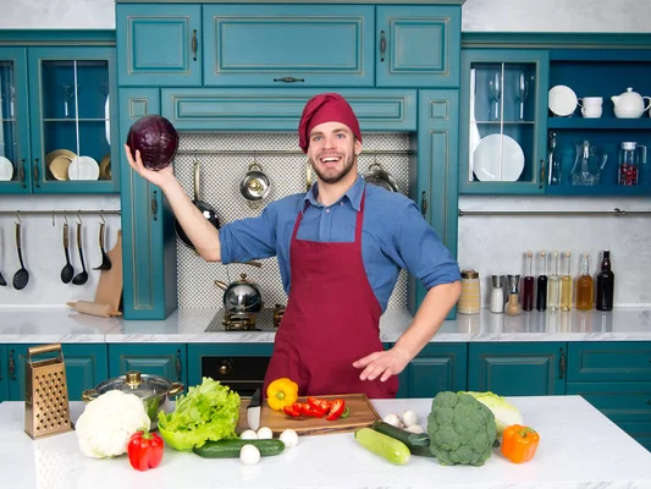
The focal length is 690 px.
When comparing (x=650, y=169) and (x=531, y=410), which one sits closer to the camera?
(x=531, y=410)

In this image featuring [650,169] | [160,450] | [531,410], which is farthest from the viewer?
[650,169]

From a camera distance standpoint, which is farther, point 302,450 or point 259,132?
point 259,132

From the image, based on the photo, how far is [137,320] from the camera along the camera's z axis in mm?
3555

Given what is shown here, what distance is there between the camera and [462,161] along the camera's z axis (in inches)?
146

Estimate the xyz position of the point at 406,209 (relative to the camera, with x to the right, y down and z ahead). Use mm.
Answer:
(277, -120, 2370)

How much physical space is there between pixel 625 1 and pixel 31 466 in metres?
3.80

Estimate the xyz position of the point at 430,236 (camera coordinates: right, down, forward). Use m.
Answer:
(0.36, -0.03, 2.33)

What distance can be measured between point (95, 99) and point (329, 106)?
192 centimetres

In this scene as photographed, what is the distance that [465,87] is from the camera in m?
3.68

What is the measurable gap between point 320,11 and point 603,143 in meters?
1.80

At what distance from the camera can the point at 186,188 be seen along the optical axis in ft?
12.9

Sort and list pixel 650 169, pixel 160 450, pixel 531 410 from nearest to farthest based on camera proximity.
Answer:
pixel 160 450
pixel 531 410
pixel 650 169

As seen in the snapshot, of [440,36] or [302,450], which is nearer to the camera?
[302,450]

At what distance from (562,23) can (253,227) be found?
7.87 feet

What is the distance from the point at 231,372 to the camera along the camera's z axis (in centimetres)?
333

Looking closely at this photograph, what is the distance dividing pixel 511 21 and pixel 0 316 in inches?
128

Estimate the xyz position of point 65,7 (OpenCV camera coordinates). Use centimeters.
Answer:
(-144, -131, 381)

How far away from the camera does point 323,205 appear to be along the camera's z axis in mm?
2455

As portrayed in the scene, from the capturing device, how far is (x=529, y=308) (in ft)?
12.7

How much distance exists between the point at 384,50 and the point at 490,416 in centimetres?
225

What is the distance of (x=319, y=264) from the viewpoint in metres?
2.42

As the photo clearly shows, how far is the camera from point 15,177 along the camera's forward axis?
12.0 feet
